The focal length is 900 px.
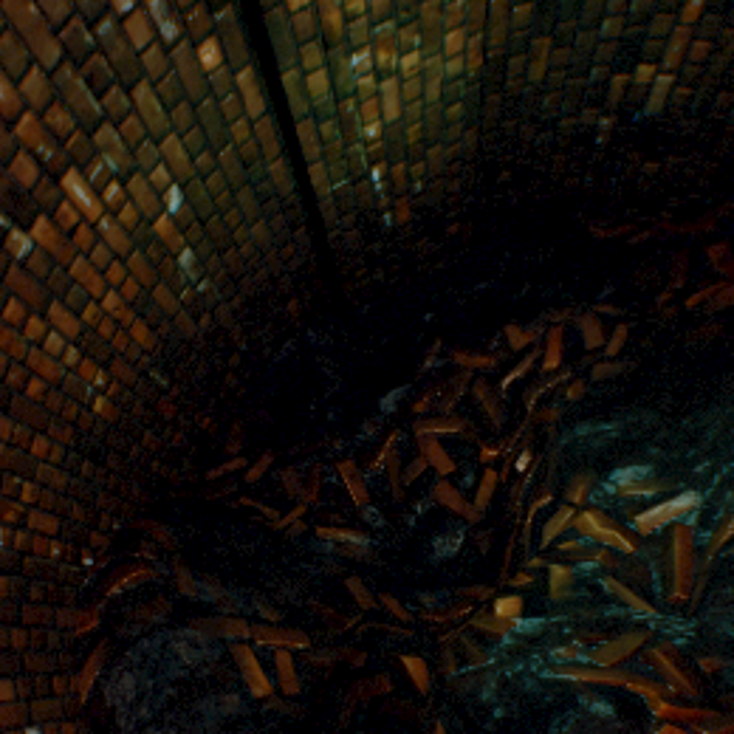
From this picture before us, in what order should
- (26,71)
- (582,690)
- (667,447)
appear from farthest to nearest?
(667,447)
(582,690)
(26,71)

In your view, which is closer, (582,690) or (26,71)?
(26,71)

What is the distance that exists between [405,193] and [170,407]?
1561mm

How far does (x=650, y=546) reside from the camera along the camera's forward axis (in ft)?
12.5

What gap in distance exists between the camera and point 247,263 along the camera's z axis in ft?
14.8

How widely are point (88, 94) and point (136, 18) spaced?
26cm

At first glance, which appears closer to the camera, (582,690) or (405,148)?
(582,690)

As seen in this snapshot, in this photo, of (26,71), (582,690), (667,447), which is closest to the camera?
(26,71)

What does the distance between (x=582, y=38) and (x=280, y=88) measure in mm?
1380

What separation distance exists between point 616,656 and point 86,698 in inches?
84.6

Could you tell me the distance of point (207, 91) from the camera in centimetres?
341

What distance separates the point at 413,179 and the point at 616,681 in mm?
2534

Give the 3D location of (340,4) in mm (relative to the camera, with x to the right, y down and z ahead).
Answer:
(-109, -1155, 3260)

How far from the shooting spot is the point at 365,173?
4278 mm

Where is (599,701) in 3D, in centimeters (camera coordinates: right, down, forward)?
(75, 110, 287)

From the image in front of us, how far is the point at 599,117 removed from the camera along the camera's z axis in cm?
465

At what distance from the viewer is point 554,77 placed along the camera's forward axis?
4348 millimetres

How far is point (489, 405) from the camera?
4953 millimetres

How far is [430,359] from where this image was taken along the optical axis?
5292 mm

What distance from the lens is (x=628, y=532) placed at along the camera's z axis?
3.88 m

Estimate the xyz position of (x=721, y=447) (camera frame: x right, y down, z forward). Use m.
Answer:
(1.43, 0.37, 3.82)

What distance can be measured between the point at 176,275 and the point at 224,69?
962 millimetres
